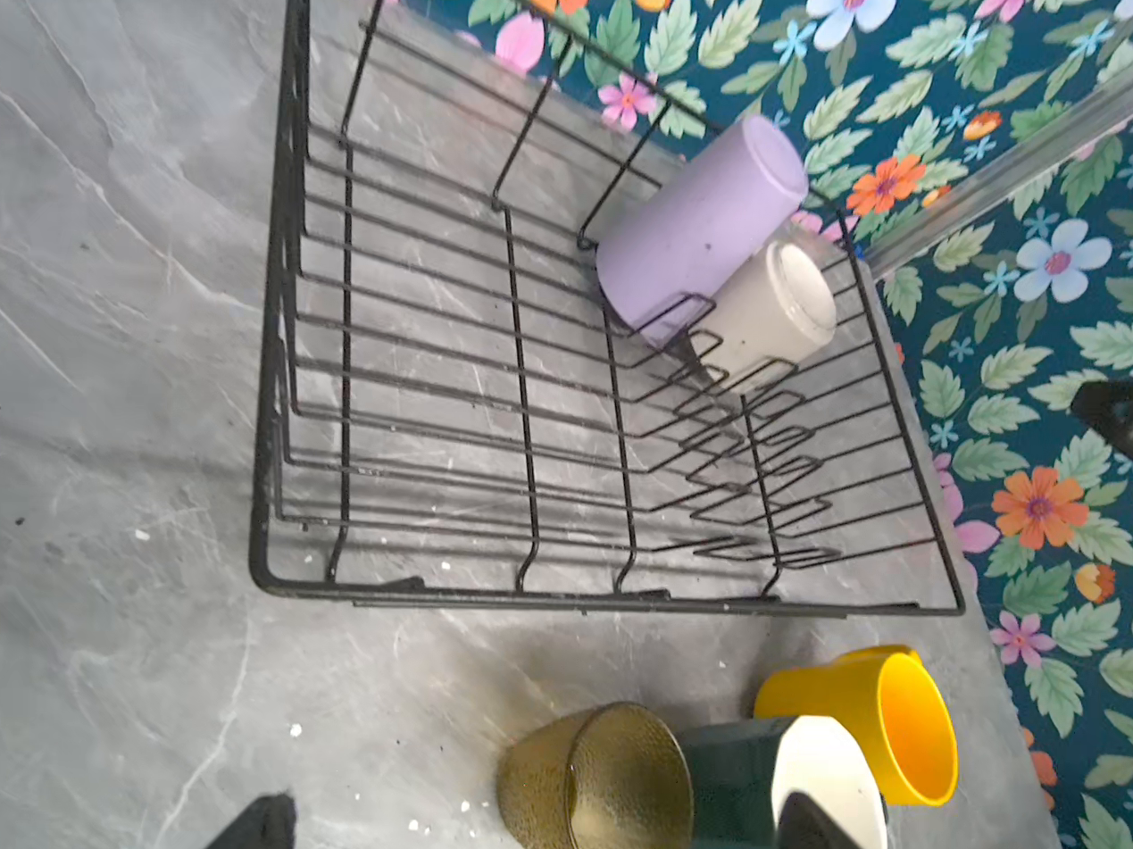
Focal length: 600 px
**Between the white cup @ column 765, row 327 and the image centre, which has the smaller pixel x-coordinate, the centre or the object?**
the centre

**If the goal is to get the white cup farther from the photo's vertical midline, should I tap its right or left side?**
left

